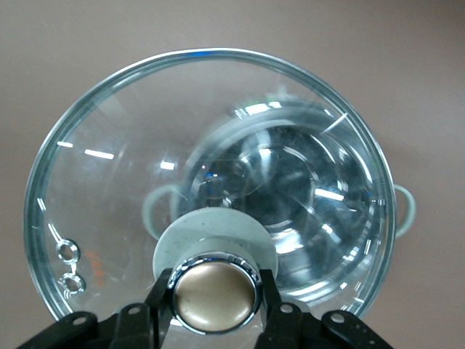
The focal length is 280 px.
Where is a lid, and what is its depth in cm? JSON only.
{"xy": [241, 143], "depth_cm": 20.6}
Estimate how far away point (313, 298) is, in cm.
20.8
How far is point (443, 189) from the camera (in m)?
0.447
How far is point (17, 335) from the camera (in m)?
0.486
